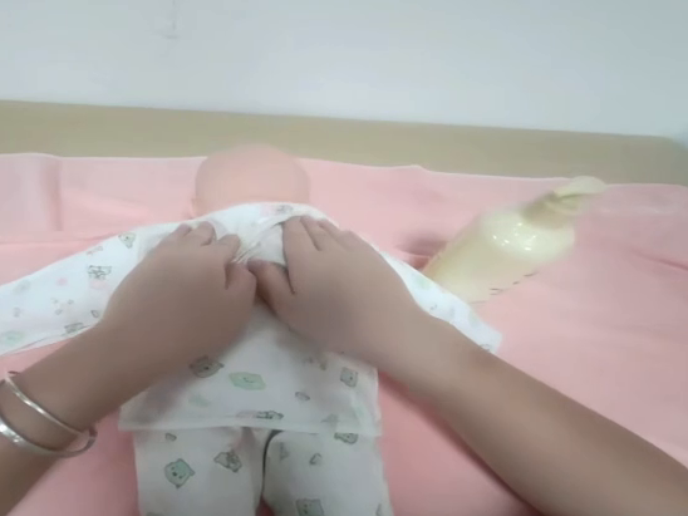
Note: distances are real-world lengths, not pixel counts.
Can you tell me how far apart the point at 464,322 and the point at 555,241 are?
10.5 cm

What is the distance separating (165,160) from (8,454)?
410 mm

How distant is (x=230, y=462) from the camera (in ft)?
0.707

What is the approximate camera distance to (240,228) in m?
0.300

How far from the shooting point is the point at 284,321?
25.0 cm

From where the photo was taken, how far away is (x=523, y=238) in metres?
0.334

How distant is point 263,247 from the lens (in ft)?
0.925

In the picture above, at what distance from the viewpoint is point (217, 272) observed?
218 mm

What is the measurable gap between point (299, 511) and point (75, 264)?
0.279m

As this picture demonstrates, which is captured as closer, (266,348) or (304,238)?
(266,348)

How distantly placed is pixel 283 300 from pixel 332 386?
0.084 m

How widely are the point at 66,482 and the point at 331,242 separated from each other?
0.279 meters

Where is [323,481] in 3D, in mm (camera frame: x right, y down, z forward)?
(-11, 178, 222)

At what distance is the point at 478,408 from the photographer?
0.796 ft

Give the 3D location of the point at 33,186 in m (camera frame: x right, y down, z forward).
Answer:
(-0.328, -0.104, 0.384)

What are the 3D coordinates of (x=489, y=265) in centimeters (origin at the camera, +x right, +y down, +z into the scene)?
(11.1, 1.1, 35.0)

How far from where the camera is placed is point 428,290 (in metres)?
0.354

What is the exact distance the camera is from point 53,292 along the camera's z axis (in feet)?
0.887

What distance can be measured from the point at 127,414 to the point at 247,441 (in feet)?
0.269
